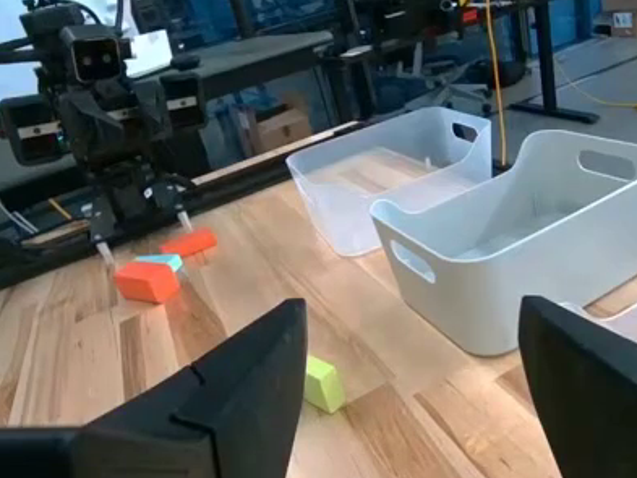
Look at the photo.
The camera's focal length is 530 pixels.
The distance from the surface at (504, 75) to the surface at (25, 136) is 428.1 centimeters.
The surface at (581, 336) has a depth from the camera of 8.1 centimeters.
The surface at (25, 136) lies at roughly 51.9 centimeters from the camera.
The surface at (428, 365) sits 35.3 centimeters from the camera.
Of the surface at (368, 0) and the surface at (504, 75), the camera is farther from the surface at (504, 75).
